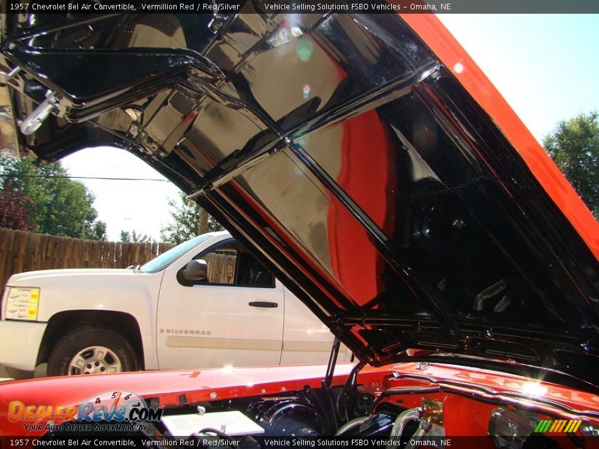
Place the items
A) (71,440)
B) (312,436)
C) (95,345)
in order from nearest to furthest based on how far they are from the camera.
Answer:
(71,440) < (312,436) < (95,345)

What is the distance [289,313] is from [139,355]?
5.42ft

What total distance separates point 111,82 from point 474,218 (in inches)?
48.4

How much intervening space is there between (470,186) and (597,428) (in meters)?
0.91

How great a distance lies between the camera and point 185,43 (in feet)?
4.44

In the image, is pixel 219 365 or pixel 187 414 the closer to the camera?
pixel 187 414

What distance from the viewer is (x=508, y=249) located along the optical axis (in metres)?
1.48

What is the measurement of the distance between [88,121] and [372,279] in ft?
4.45

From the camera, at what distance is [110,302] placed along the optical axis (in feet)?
15.0

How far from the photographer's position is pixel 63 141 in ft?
5.61

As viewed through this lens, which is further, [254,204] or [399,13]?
[254,204]

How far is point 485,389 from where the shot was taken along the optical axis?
1.86 metres

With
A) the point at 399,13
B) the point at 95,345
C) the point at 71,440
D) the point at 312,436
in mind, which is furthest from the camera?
the point at 95,345

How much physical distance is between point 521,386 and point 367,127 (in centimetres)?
139

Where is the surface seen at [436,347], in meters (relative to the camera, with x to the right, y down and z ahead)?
(0.66, 0.59, 2.12)

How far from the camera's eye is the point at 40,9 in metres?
1.15

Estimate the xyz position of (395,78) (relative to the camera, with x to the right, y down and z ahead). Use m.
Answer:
(0.28, -0.42, 1.27)

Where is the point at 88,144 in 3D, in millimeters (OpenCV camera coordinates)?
(-855, -322, 1788)

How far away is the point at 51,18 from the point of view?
1173mm

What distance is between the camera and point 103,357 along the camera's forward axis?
4484mm

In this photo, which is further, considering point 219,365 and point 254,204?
point 219,365

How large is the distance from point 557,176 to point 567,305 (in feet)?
1.62

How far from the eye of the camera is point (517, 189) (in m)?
1.27
